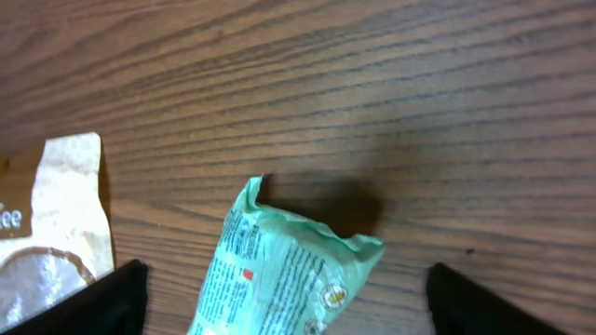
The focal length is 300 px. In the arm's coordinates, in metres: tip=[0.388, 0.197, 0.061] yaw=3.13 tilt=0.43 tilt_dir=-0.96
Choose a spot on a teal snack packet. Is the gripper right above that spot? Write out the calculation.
Teal snack packet: pixel (289, 273)
Spot straight below the gripper: (316, 241)
Error right in the image ≈ -0.012 m
Error up in the image ≈ -0.015 m
Image right, in the arm's axes = (cos(yaw), sin(yaw)) = (cos(3.13), sin(3.13)) = (-1.000, 0.012)
Image up, in the arm's axes = (-sin(yaw), cos(yaw)) = (-0.012, -1.000)
Move = error right × image right + error up × image up = -0.012 × (-1.000, 0.012) + (-0.015) × (-0.012, -1.000) = (0.012, 0.015) m
Target = tip + move = (0.388, 0.197) + (0.012, 0.015) = (0.400, 0.212) m
Length of the move = √(0.012² + 0.015²) = 0.019 m
Lined up (within 0.02 m)? 0.019 < 0.02, so yes
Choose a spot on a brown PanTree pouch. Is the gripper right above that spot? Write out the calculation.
Brown PanTree pouch: pixel (57, 259)
Spot straight below the gripper: (316, 241)
Error right in the image ≈ -0.177 m
Error up in the image ≈ -0.035 m
Image right, in the arm's axes = (cos(yaw), sin(yaw)) = (cos(3.13), sin(3.13)) = (-1.000, 0.012)
Image up, in the arm's axes = (-sin(yaw), cos(yaw)) = (-0.012, -1.000)
Move = error right × image right + error up × image up = -0.177 × (-1.000, 0.012) + (-0.035) × (-0.012, -1.000) = (0.177, 0.033) m
Target = tip + move = (0.388, 0.197) + (0.177, 0.033) = (0.565, 0.230) m
Length of the move = √(0.177² + 0.033²) = 0.180 m
Lined up (within 0.02 m)? 0.180 ≥ 0.02, so no
